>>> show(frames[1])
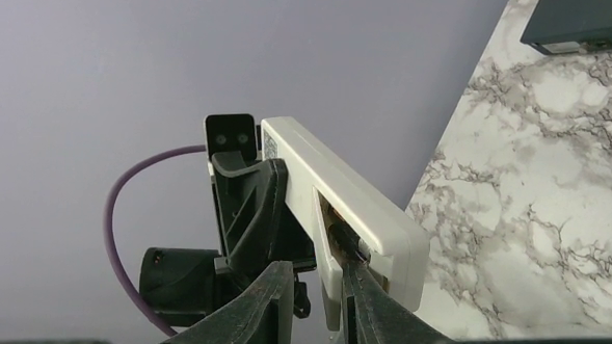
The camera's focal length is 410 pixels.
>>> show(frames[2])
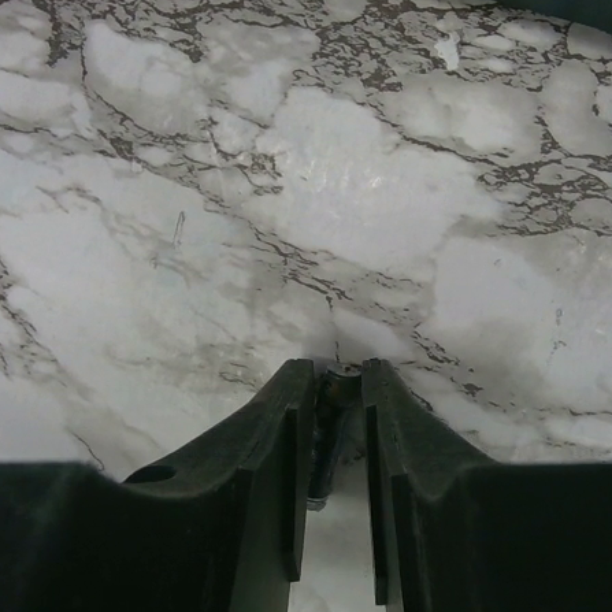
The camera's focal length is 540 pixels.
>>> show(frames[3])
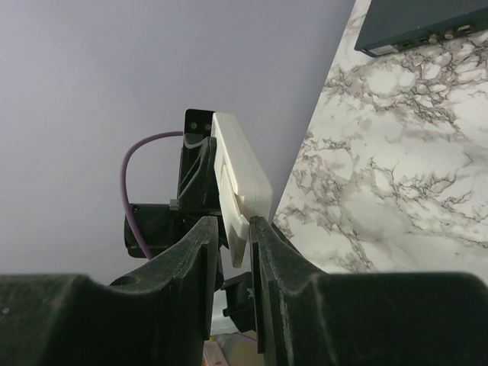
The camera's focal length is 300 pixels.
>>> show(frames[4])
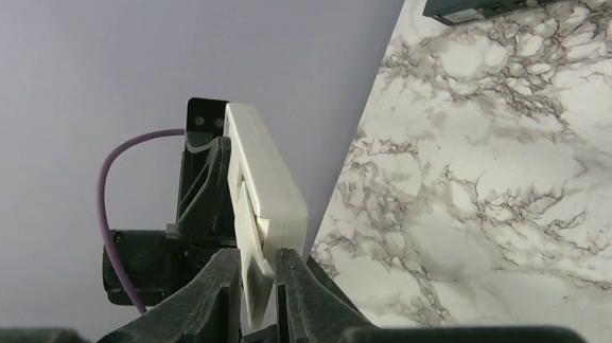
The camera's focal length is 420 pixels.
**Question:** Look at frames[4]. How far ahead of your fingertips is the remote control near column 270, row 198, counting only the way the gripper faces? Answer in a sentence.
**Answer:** Along the tool axis, the remote control near column 270, row 198 sits beyond the tool tip by 1.9 cm.

